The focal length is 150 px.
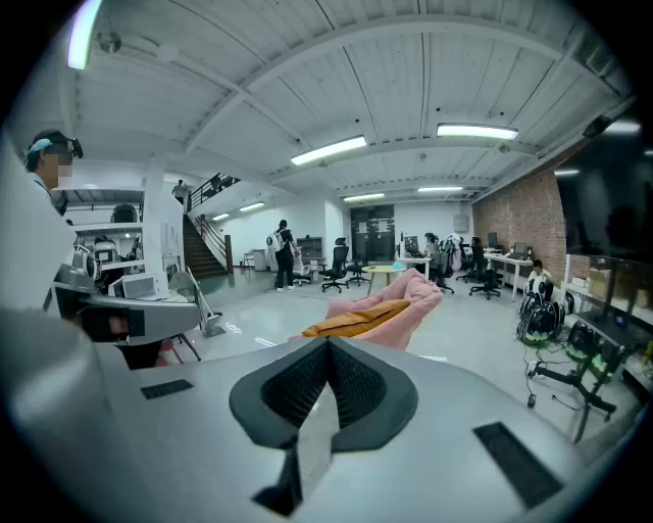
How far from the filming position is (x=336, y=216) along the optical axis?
476.2 cm

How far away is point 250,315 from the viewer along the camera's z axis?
2.26 m

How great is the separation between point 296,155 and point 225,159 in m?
1.60

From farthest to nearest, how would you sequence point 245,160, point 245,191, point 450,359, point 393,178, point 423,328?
1. point 245,191
2. point 393,178
3. point 245,160
4. point 423,328
5. point 450,359

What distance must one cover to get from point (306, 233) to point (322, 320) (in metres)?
2.98

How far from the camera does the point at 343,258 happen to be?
328.3cm

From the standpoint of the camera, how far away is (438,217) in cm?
438.2

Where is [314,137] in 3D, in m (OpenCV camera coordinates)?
(-0.210, -2.064, 2.174)

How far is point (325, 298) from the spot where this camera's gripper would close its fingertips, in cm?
295.2

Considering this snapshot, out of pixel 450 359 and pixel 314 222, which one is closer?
pixel 450 359

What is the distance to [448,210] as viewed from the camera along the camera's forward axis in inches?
167.31

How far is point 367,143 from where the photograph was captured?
235.9 centimetres

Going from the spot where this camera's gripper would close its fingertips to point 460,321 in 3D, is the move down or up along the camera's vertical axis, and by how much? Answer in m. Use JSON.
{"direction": "down", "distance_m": 0.783}

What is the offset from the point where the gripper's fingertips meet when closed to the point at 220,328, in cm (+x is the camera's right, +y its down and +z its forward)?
(-144.2, 86.1, 166.3)

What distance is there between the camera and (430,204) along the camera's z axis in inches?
175.20

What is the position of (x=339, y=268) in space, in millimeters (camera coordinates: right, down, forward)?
(252, 146, 3262)

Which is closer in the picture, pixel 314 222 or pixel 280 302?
pixel 280 302

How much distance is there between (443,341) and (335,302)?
1.38 meters

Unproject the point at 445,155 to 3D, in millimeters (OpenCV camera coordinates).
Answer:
(2502, -2238, 2427)

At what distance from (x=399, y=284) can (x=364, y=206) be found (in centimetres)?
465.0

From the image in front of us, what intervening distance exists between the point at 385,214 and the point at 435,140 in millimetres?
2981

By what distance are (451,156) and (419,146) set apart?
1185mm

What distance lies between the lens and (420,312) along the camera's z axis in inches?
18.14

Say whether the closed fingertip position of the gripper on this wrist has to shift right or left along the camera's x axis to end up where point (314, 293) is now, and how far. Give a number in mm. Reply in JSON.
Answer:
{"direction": "left", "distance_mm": 264}

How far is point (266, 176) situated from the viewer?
334.8 cm

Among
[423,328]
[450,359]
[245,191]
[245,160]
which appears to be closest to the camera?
[450,359]
